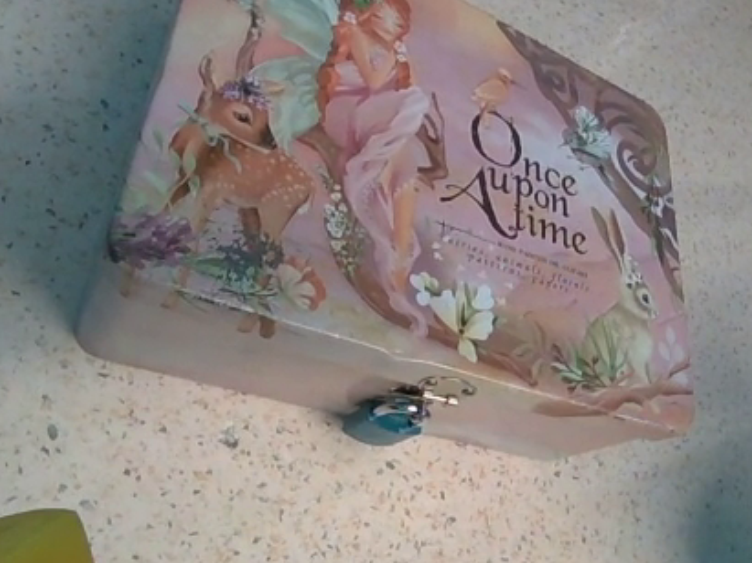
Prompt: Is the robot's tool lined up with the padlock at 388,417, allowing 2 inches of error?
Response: no

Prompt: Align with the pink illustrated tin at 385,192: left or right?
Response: left

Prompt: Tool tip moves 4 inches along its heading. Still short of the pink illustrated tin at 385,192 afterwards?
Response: yes

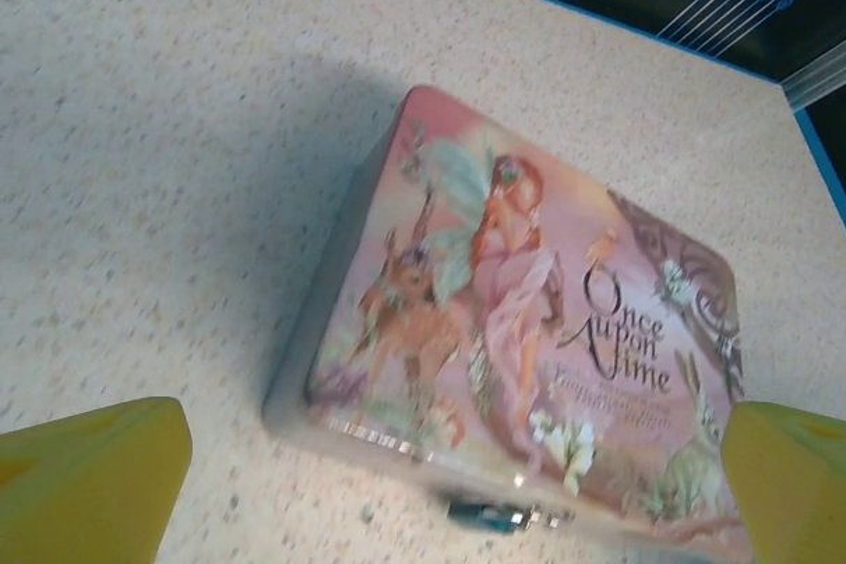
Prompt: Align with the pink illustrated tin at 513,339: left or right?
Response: right

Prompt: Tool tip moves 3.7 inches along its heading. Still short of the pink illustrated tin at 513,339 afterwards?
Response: yes

